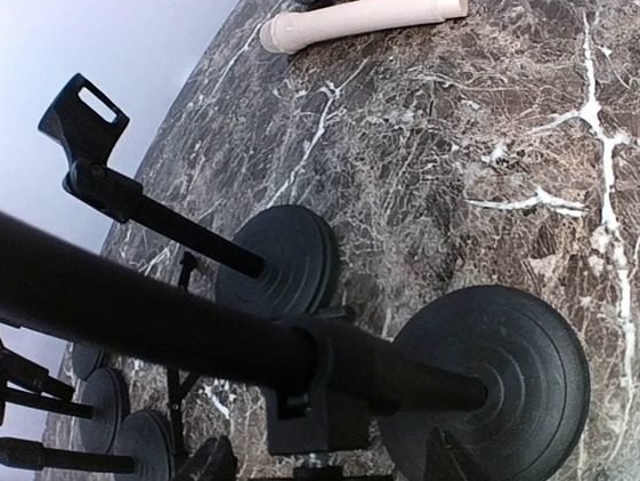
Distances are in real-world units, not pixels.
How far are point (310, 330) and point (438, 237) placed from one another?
0.171m

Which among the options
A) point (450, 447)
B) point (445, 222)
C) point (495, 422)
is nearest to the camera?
point (450, 447)

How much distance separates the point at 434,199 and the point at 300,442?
0.653 feet

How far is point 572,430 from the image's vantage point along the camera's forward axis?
0.139m

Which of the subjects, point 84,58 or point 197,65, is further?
point 197,65

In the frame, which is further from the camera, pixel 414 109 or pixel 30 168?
pixel 30 168

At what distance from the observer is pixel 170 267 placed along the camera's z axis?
15.53 inches

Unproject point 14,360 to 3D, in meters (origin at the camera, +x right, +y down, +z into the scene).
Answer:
(-0.309, 0.119, 0.299)

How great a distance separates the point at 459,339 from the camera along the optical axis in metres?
0.187

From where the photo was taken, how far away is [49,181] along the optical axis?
49.4 centimetres

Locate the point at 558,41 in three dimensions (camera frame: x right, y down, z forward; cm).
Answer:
(17.2, -14.4, 22.1)

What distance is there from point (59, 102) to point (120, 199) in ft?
0.211

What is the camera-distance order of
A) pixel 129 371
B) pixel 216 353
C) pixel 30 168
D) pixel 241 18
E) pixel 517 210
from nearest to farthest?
1. pixel 216 353
2. pixel 517 210
3. pixel 129 371
4. pixel 30 168
5. pixel 241 18

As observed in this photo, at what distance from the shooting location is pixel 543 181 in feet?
0.652

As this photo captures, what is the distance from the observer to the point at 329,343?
0.072 m

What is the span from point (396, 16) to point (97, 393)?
49.4cm

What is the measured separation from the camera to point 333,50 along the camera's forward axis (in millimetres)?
373

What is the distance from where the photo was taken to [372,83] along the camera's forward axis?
316mm

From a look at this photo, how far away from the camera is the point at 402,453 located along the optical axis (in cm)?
17.6

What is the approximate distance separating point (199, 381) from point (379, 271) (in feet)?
0.588

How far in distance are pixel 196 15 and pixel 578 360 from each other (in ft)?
2.458

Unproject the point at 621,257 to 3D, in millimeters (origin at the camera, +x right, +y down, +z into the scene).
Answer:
(153, 8, 158)

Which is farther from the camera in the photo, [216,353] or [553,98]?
[553,98]
